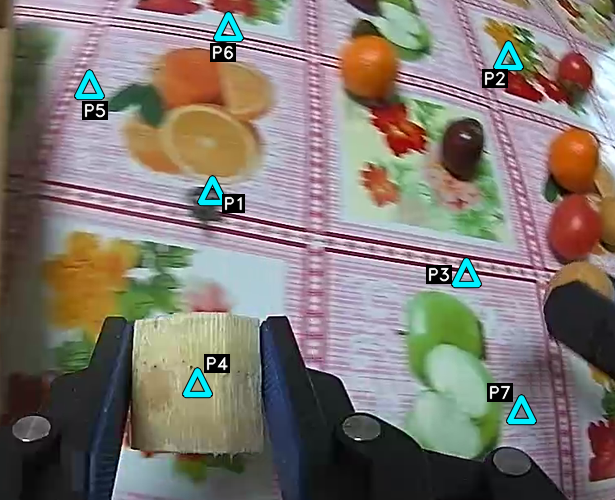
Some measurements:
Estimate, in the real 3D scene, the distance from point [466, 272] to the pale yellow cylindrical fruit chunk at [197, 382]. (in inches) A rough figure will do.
6 in
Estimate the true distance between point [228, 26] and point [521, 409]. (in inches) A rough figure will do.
10 in
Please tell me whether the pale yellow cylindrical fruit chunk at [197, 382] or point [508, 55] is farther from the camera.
Point [508, 55]
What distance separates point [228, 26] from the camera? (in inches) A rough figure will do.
11 in
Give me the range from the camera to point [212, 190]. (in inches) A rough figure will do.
8 in
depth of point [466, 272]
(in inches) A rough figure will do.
9 in
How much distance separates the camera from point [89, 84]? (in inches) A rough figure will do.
9 in
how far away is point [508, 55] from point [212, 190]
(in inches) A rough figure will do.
10 in
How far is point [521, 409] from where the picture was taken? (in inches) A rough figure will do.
8 in
